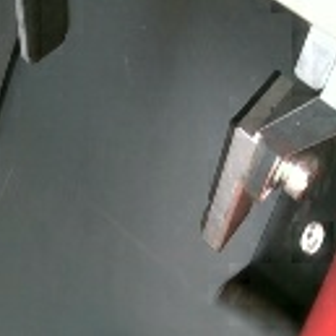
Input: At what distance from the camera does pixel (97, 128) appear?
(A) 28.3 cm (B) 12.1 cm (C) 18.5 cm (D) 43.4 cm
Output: A
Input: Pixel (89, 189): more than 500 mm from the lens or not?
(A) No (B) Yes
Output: A
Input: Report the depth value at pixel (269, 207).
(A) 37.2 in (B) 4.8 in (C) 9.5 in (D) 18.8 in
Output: C
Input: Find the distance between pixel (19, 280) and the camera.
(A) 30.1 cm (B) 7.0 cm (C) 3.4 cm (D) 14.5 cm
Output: A
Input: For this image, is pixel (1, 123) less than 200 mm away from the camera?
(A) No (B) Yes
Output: A
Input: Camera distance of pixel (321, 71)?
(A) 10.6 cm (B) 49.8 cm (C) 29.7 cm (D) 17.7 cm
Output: A
